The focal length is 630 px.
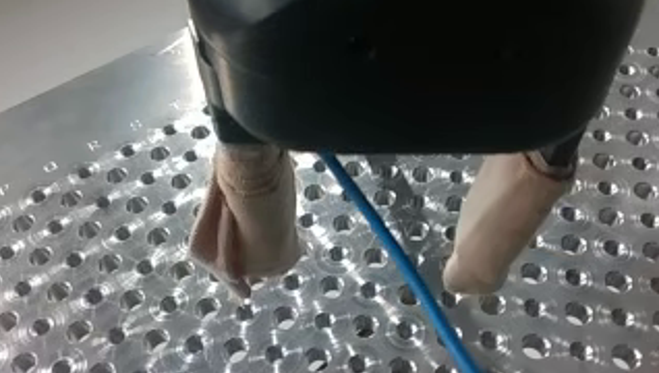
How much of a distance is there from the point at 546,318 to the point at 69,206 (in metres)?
0.19

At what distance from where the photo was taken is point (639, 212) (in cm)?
23.6

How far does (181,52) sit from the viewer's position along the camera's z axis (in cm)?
31.8

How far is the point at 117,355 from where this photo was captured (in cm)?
21.6

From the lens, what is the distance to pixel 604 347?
0.20 m

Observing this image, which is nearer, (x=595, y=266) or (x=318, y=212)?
(x=595, y=266)

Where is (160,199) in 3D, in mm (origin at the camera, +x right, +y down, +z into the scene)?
(-69, 6, 259)

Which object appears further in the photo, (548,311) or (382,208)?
(382,208)

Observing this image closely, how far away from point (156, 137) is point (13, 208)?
6.4 centimetres

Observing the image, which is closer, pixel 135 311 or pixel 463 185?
pixel 135 311

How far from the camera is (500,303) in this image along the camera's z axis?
21.7 centimetres

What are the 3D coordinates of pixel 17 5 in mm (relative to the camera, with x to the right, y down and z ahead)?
(-172, -100, 358)

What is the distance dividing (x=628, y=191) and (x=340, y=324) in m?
0.12

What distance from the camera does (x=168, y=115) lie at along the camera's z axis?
0.29m

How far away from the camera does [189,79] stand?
0.999 feet

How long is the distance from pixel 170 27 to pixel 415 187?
166 millimetres

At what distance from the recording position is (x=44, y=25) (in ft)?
1.13

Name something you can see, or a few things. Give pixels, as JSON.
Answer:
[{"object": "blue cable", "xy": [417, 293]}]
